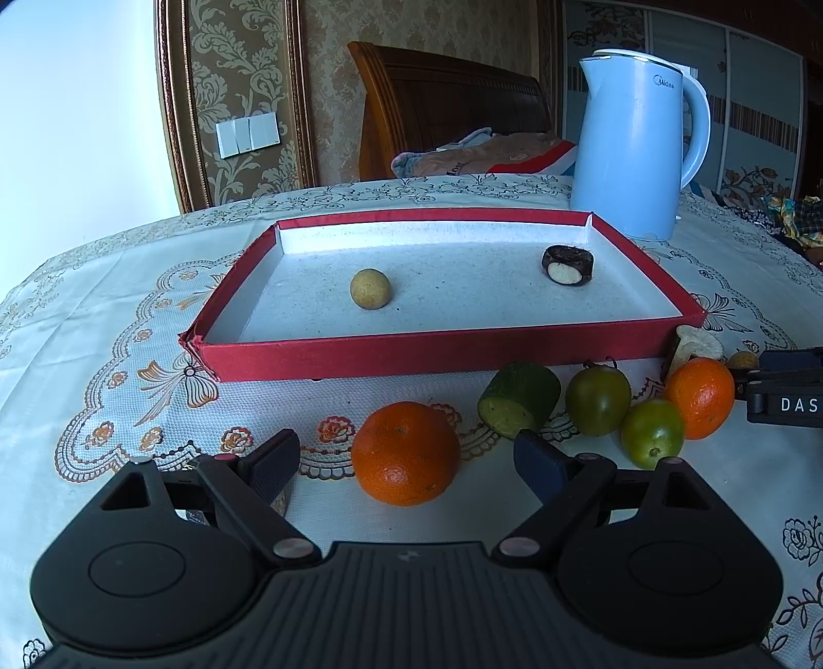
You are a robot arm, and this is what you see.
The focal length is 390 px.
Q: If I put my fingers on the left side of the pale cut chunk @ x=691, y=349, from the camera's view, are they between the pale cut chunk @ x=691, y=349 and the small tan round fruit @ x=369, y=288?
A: Yes
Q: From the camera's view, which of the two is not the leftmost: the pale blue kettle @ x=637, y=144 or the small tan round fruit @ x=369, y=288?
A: The pale blue kettle
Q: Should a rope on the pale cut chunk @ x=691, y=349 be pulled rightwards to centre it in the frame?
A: No
